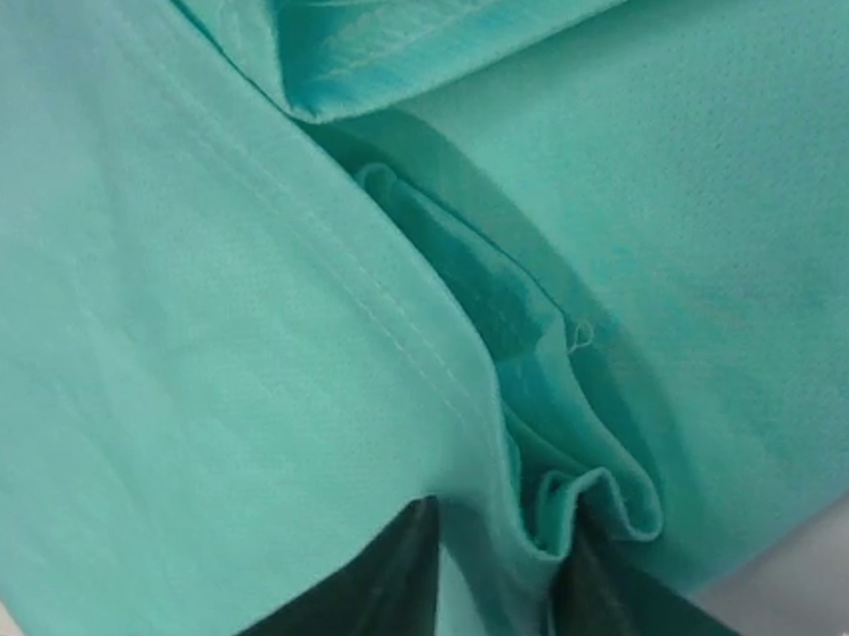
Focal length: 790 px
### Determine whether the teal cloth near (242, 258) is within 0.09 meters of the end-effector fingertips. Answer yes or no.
Yes.

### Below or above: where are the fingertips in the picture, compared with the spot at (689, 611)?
Above.

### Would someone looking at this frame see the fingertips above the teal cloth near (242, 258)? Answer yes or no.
No.

